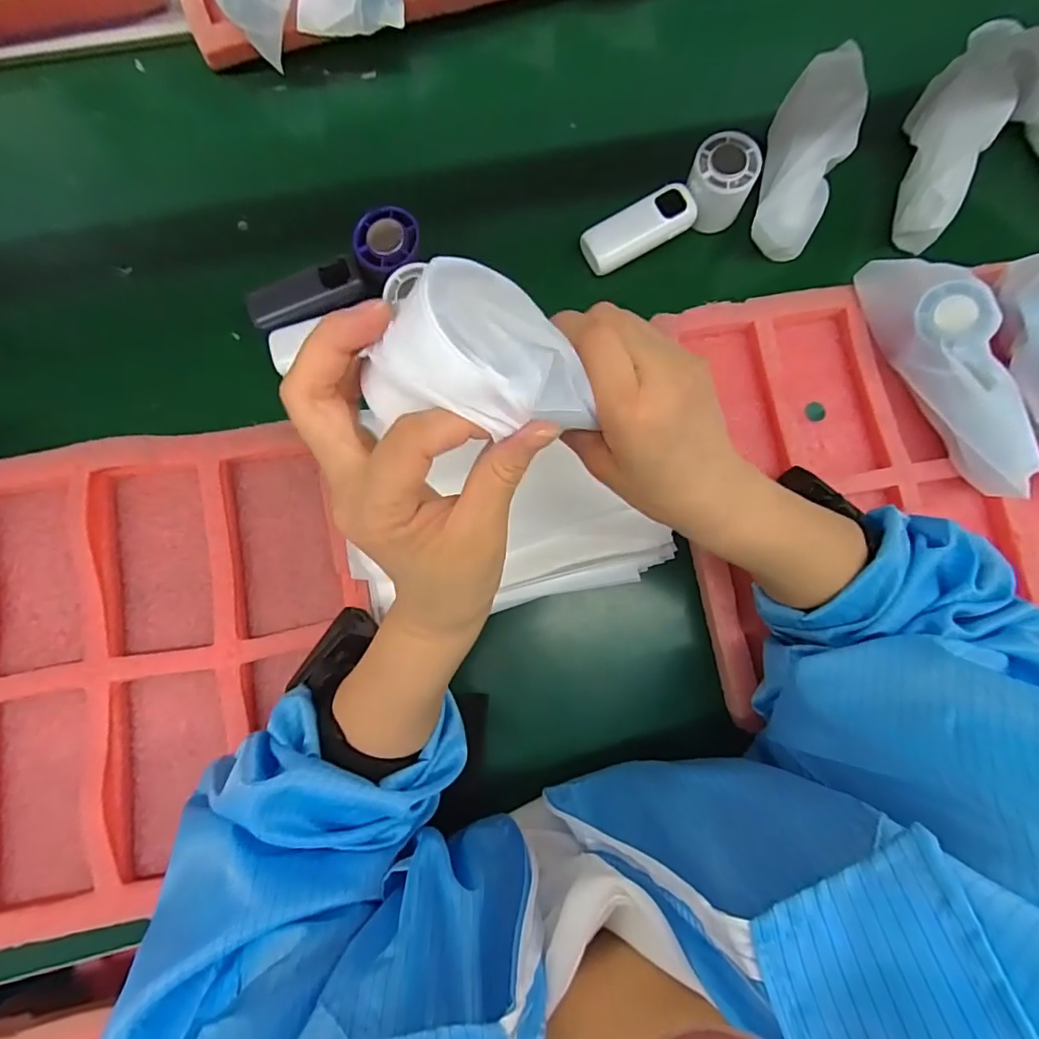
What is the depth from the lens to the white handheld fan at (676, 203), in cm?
45.8
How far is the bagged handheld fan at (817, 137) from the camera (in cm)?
46.1
